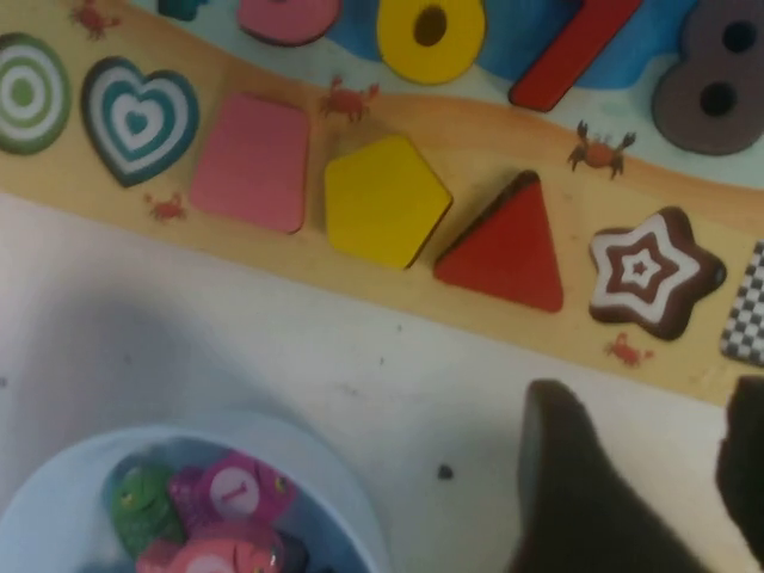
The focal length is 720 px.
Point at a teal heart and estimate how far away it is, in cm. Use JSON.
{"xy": [141, 118], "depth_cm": 22.5}
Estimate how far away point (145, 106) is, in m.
0.224
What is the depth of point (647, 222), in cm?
20.4
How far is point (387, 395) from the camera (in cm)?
23.1
